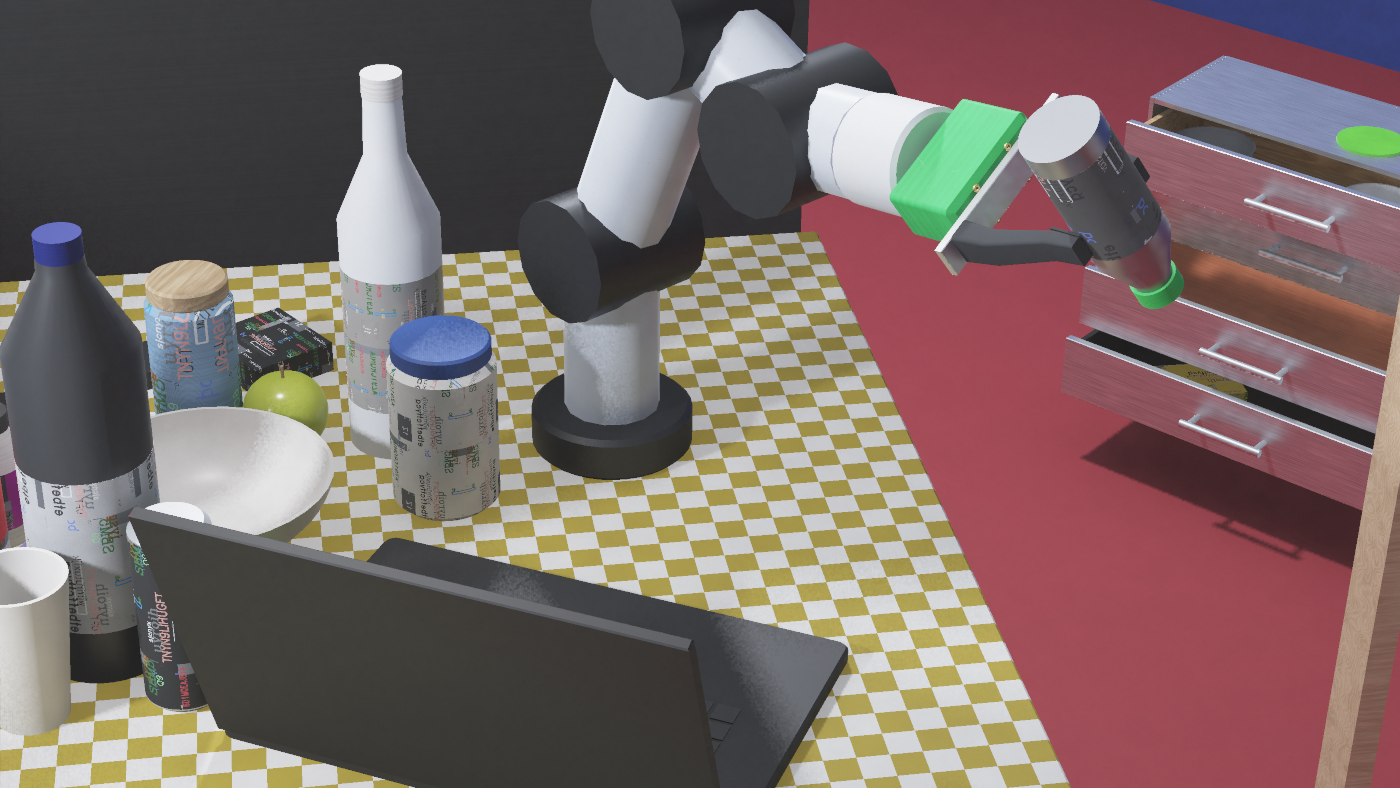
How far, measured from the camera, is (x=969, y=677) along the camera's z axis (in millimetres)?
1694

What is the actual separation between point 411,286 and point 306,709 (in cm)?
40.2

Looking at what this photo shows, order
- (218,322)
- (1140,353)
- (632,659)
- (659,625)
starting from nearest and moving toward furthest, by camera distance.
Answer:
(632,659), (659,625), (218,322), (1140,353)

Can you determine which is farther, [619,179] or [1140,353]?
[1140,353]

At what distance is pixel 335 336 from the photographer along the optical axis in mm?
2089

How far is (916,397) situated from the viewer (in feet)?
12.33

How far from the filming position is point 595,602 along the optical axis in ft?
5.72

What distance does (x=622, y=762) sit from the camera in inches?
57.90

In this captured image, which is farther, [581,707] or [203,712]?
[203,712]

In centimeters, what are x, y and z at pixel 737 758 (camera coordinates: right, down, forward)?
(2.4, 23.0, 159.7)

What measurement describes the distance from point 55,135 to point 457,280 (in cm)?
38.5

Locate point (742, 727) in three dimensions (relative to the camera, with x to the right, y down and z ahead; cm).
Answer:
(2.7, 21.4, 162.4)

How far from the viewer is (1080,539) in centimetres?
343.4

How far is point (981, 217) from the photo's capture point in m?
1.54

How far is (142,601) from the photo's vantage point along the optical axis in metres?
1.61

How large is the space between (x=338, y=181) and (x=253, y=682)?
0.82 metres

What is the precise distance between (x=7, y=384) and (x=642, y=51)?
1.521 ft
